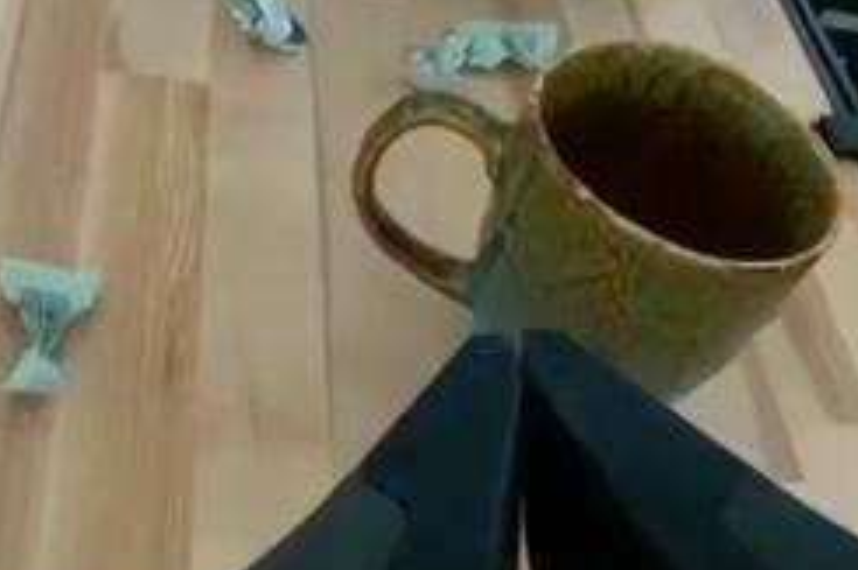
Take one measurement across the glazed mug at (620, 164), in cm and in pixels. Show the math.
Actual size ≈ 12.2 cm
Edges: (475, 331), (712, 60)
Apparent size = √((712 - 475)² + (331 - 60)²) = 360 px
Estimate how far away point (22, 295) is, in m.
0.37
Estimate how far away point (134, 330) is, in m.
0.38
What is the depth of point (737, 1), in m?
0.64
